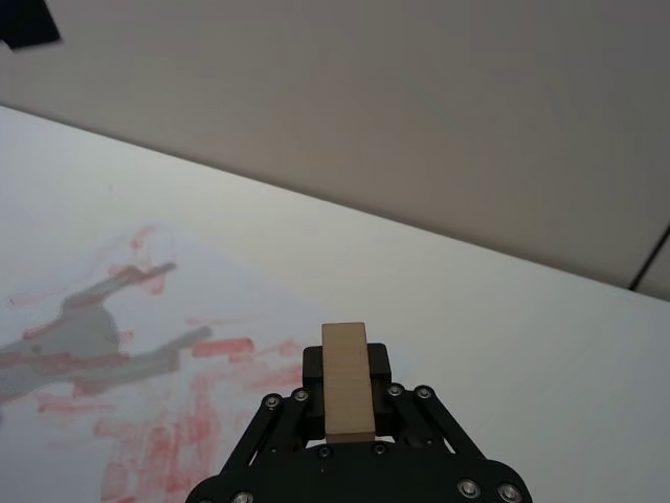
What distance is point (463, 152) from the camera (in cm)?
35.0

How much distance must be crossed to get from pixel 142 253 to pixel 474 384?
295 mm

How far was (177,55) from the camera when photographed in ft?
1.431

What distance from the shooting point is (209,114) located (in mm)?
457

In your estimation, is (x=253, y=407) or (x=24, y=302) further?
(x=24, y=302)

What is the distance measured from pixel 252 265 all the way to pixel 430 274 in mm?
153

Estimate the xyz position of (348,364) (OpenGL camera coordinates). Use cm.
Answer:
(0.5, -4.0, -14.8)

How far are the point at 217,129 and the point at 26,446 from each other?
1.118 ft

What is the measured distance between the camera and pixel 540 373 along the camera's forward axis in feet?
0.909

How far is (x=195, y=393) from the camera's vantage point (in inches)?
10.39

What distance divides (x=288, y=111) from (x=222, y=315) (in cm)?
21.5

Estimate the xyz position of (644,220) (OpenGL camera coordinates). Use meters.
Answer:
(0.230, 0.023, -0.302)

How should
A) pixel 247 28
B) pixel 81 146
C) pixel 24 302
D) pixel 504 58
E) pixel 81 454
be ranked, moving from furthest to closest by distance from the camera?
pixel 81 146 > pixel 247 28 > pixel 24 302 > pixel 504 58 > pixel 81 454

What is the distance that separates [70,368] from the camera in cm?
27.6

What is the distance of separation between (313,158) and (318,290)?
0.158 meters

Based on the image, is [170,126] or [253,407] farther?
[170,126]

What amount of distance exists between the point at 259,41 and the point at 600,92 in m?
0.288

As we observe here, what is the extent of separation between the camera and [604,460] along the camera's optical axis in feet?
0.767

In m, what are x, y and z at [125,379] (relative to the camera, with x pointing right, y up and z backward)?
(-0.137, -0.085, -0.270)

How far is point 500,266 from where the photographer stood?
0.356 m

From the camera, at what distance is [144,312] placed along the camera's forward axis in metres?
0.316

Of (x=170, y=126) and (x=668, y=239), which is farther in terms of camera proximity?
(x=170, y=126)

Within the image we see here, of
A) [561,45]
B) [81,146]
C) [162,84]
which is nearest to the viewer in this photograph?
[561,45]
